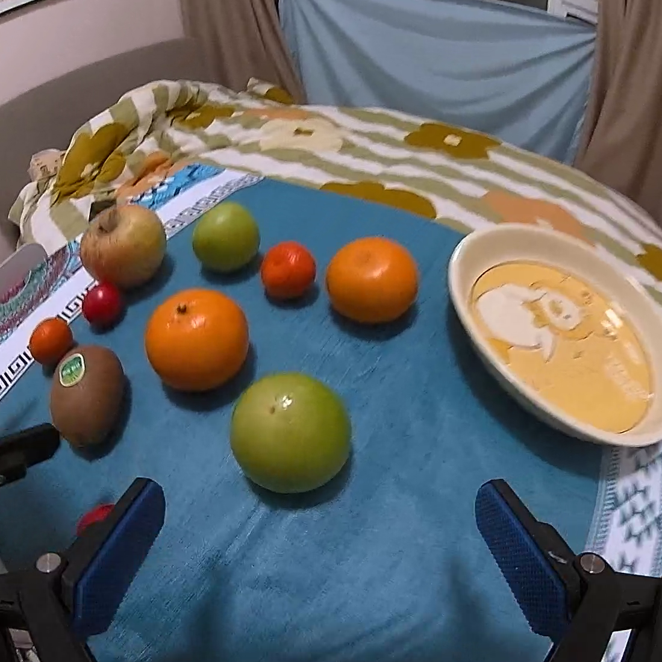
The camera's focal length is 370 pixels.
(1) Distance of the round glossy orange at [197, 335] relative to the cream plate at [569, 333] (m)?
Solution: 0.247 m
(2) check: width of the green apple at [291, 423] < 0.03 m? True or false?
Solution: false
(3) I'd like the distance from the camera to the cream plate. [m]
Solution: 0.223 m
